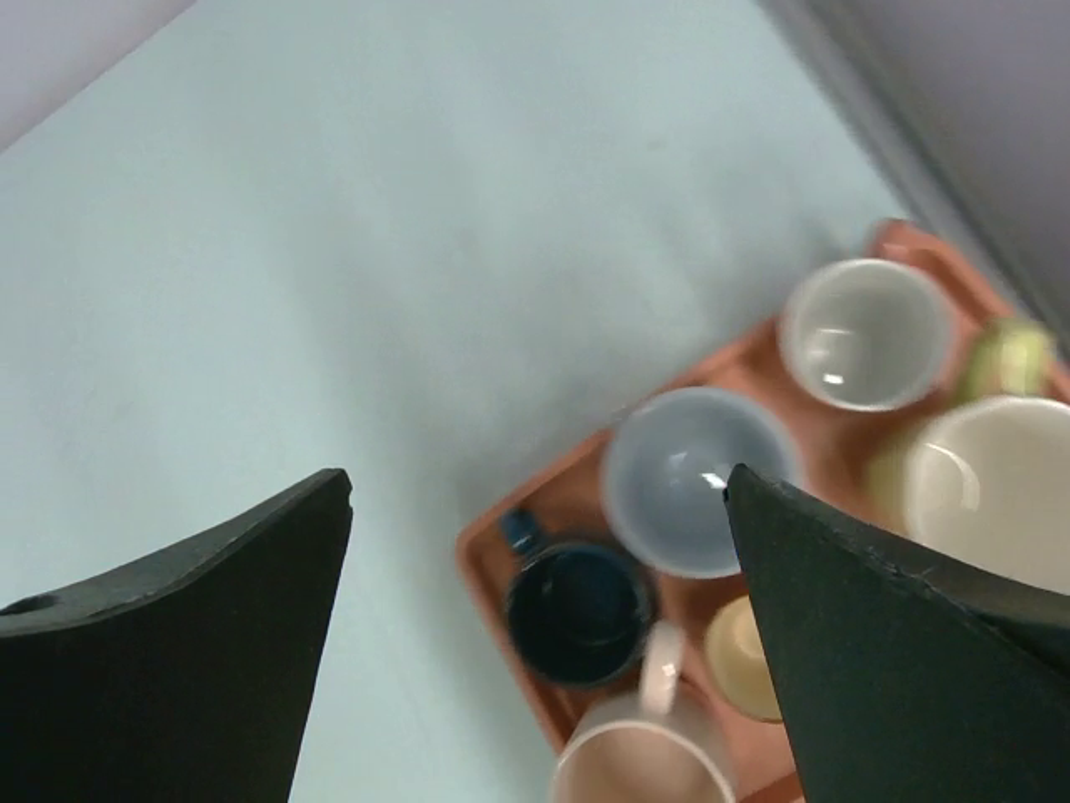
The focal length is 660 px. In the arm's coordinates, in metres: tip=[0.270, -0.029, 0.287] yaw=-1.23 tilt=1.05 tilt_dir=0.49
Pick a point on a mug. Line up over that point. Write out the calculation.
Mug: pixel (580, 603)
Spot straight below the gripper: (635, 489)
Offset right in the picture: about -0.038 m
Offset up in the picture: about -0.061 m
Picture right, in the arm's axes = (cos(yaw), sin(yaw)) = (cos(-1.23), sin(-1.23)) = (0.334, -0.942)
Picture up, in the arm's axes = (-sin(yaw), cos(yaw)) = (0.942, 0.334)
Move = offset right * picture right + offset up * picture up = -0.038 * (0.334, -0.942) + (-0.061) * (0.942, 0.334) = (-0.070, 0.015) m
Goal = tip + move = (0.270, -0.029) + (-0.070, 0.015) = (0.200, -0.014) m
Length of the move = sqrt((-0.070)^2 + 0.015^2) = 0.072 m
Lined up before the move (within 0.02 m)? 0.072 >= 0.02, so no
